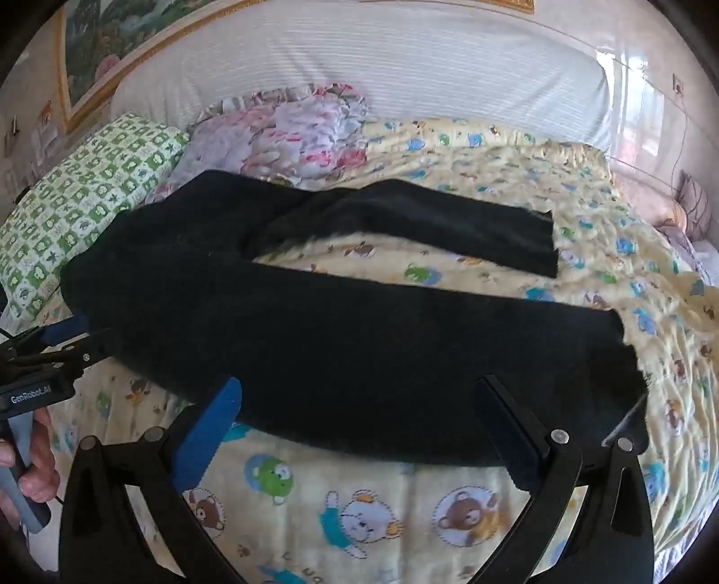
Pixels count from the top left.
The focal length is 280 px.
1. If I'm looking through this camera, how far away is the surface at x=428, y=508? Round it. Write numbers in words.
Ten centimetres.
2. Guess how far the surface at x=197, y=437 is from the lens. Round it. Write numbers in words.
Seven centimetres.
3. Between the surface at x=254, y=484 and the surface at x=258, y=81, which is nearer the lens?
The surface at x=254, y=484.
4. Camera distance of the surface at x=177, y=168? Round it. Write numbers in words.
Forty-five centimetres.
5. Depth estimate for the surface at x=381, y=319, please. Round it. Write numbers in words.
Seventeen centimetres.
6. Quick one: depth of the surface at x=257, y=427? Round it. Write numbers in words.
Thirteen centimetres.
